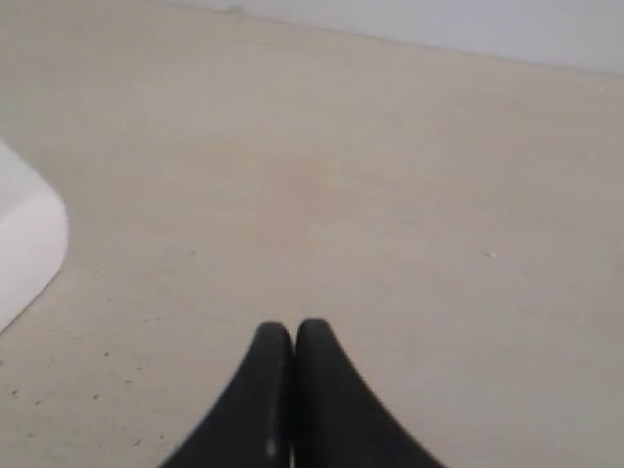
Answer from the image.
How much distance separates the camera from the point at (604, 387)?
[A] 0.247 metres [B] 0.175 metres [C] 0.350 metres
C
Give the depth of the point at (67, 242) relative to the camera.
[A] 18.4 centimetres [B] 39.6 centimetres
B
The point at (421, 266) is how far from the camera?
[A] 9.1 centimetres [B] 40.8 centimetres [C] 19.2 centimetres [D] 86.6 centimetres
B
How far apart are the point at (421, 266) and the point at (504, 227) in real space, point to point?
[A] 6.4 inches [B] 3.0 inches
B
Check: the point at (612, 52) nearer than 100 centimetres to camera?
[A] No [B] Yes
B
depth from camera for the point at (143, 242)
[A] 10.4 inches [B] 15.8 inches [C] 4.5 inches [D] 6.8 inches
B
